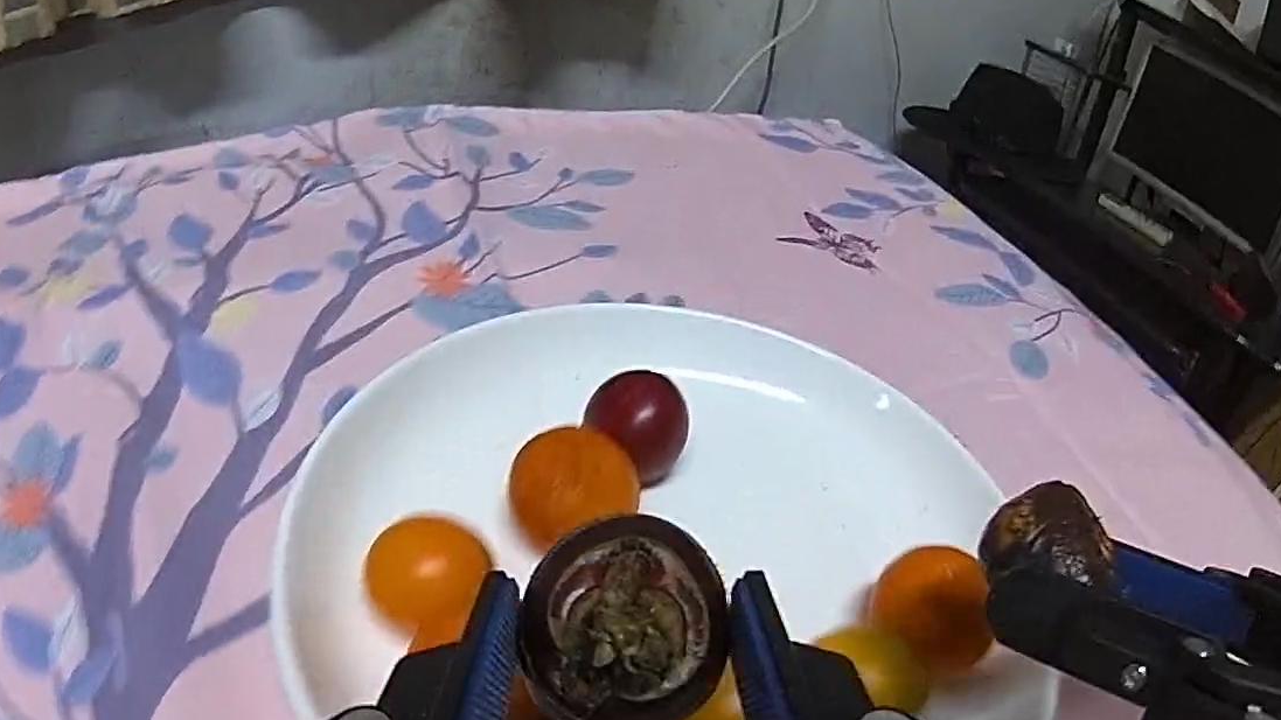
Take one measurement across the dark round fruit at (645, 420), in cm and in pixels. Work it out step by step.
Actual size: about 3.8 cm
Edges: (608, 381), (679, 456)
Size in pixels = sqrt((679 - 608)^2 + (456 - 381)^2) = 103 px
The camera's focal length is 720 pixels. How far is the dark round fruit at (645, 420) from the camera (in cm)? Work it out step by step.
Distance from the camera = focal length * actual size / size in pixels = 720 * 3.8 / 103 = 26.6 cm
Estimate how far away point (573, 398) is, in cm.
29.4
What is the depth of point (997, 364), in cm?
36.7
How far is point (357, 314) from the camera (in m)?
0.33
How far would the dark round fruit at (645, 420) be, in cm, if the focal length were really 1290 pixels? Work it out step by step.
Distance from the camera = focal length * actual size / size in pixels = 1290 * 3.8 / 103 = 47.6 cm
